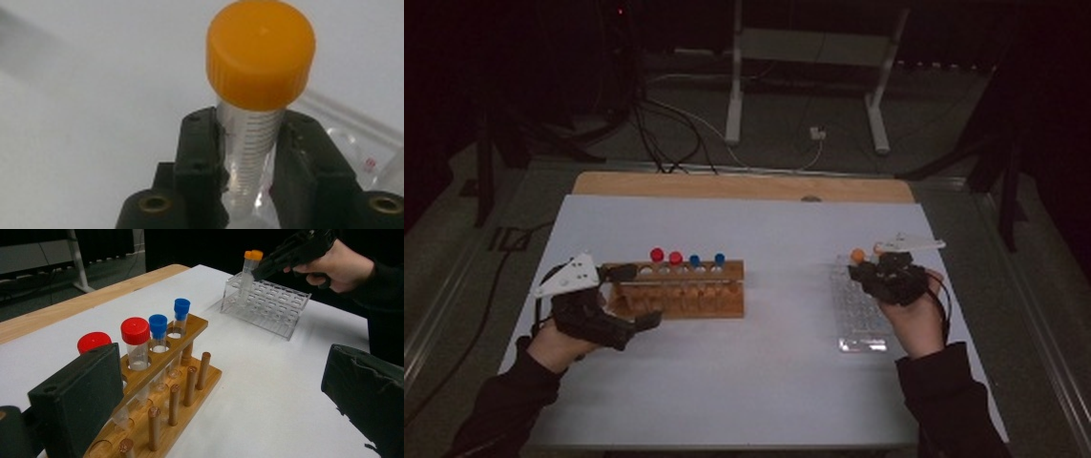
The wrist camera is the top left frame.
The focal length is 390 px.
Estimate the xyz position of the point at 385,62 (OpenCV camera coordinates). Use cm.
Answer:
(11.5, -3.3, 24.4)

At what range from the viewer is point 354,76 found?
0.238 m

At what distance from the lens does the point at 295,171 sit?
83mm

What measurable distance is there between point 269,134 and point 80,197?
141 millimetres

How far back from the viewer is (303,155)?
0.080 m

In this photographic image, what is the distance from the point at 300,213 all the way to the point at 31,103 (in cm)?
19.6

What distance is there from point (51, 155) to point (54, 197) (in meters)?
0.025

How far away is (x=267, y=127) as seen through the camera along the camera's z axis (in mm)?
83

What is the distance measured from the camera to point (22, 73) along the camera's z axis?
9.62 inches

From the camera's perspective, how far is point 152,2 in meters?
0.277

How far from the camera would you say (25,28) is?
26.5 cm

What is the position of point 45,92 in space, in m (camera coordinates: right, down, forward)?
(-0.093, -0.013, 0.236)

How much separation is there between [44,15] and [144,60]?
0.084 metres

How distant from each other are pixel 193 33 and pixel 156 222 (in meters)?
0.207

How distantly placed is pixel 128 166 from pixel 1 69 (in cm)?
11.0

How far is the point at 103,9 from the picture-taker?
27.4 centimetres

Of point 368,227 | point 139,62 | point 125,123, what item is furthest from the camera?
point 139,62

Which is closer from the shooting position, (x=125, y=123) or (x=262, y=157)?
(x=262, y=157)

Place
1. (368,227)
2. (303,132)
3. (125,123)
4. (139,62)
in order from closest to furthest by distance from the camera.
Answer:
(368,227) → (303,132) → (125,123) → (139,62)

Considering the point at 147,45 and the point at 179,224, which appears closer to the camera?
the point at 179,224

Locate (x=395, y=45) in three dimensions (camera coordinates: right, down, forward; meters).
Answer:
(0.125, -0.044, 0.251)

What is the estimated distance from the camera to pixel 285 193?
8.9 centimetres

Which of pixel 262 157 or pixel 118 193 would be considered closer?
pixel 262 157
